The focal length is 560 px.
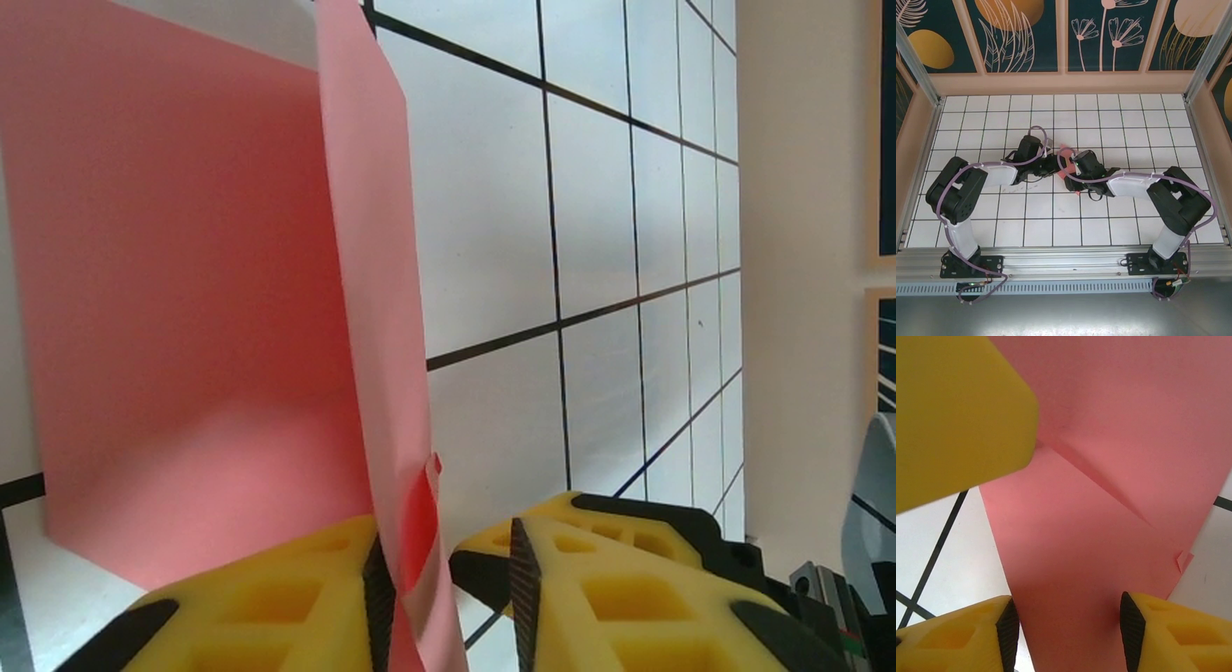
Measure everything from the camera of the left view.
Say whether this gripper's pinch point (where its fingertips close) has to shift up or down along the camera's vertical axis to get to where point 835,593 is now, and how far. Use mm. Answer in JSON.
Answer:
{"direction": "down", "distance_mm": 34}

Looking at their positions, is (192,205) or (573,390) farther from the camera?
(573,390)

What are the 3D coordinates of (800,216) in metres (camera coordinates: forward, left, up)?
(0.556, -0.359, 0.125)

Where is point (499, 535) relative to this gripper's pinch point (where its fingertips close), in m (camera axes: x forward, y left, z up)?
(0.063, -0.014, -0.022)

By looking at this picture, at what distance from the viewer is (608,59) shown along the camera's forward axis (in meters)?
0.280

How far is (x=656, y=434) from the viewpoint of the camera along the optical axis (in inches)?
13.69

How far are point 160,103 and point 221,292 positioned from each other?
0.039m

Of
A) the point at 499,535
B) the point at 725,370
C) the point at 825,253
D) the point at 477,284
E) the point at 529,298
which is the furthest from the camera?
the point at 825,253

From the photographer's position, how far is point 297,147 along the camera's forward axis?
0.133 m

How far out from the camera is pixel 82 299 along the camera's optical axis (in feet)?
0.321

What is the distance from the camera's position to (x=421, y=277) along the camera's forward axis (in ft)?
0.552

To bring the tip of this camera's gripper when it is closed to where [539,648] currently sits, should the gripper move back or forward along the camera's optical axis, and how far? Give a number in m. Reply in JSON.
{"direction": "back", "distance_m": 0.019}

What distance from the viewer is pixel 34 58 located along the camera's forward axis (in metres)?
0.092

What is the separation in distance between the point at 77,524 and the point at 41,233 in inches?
2.01

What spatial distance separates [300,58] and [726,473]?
0.515m

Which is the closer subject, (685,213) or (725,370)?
(685,213)

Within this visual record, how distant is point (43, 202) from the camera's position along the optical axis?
0.093 m

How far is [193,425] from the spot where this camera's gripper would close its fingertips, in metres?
0.060

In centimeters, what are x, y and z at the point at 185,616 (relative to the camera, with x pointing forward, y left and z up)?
(6.1, 2.9, -3.1)

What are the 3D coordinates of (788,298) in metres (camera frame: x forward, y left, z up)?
(0.570, -0.357, 0.042)

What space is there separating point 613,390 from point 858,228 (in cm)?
42.0

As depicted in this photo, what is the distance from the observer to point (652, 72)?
333 millimetres

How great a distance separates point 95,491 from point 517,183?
0.556 ft

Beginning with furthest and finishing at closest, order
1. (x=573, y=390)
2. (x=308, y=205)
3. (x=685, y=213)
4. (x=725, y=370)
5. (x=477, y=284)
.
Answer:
(x=725, y=370), (x=685, y=213), (x=573, y=390), (x=477, y=284), (x=308, y=205)

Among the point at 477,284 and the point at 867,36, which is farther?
the point at 867,36

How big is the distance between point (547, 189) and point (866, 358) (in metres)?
0.496

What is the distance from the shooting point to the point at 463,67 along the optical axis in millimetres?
185
